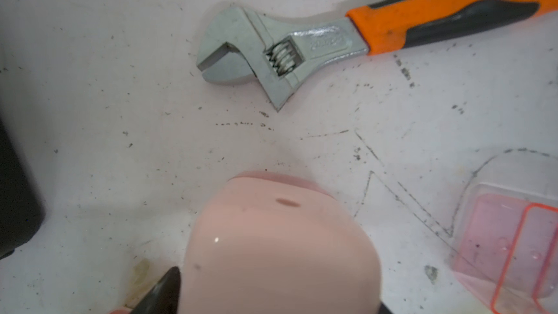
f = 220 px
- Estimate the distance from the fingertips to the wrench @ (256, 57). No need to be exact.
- 10 cm
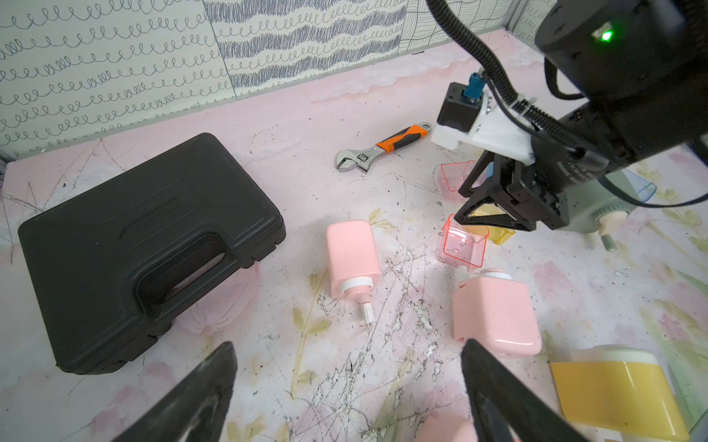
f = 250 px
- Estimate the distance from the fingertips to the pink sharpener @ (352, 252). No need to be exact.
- 17 cm
